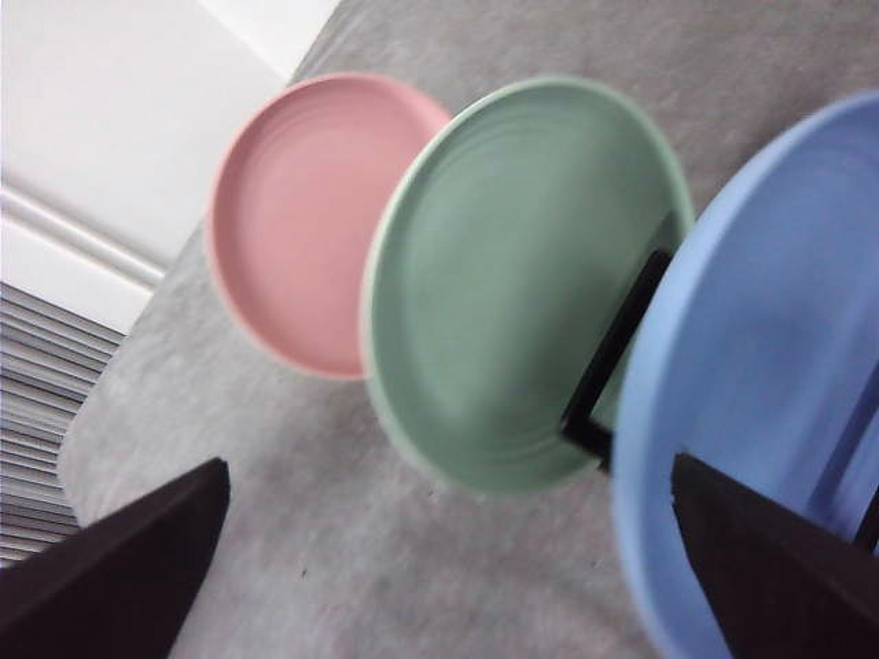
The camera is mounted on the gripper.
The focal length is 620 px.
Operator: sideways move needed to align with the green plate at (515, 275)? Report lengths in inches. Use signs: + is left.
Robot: -1.3
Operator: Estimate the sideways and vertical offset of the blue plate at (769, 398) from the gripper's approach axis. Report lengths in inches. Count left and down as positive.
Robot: [-4.5, 1.3]
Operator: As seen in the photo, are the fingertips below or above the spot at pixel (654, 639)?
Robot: above
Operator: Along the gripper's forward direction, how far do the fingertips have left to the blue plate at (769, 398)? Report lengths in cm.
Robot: 9.6
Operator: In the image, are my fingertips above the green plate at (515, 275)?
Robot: no
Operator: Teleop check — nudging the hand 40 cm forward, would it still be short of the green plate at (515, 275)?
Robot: no
